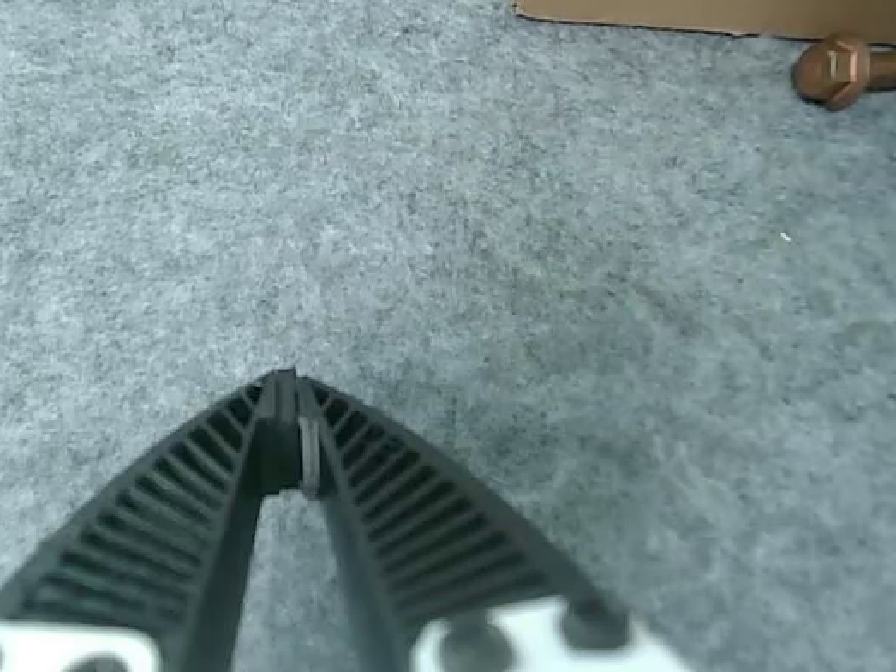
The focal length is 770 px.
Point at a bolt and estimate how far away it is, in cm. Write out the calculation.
Pixel: (836, 71)
Edges: (843, 35), (843, 107)
Size in the image = 107 - 35 = 72 px
Real size ~ 1.9 cm
Depth = focal length * real size / size in the image = 770 * 1.9 / 72 = 20.3 cm
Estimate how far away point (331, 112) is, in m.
0.22
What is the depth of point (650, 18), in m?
0.23
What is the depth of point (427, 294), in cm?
19.2
